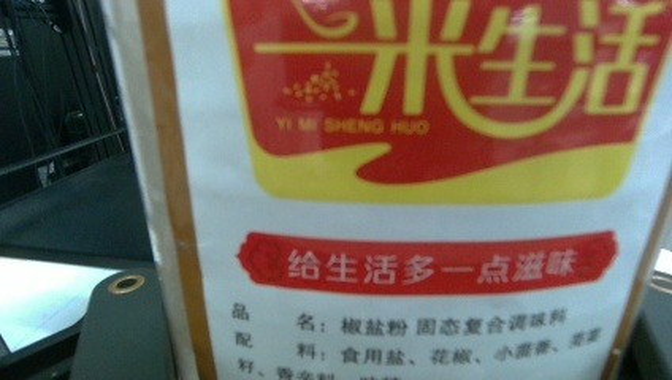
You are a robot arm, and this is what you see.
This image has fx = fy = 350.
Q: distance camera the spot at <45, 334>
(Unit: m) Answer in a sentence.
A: Measured from the camera, the spot at <45, 334> is 0.356 m away.
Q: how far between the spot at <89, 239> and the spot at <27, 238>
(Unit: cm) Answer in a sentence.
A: As the crow flies, the spot at <89, 239> to the spot at <27, 238> is 5.0 cm.
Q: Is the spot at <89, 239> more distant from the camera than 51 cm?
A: No
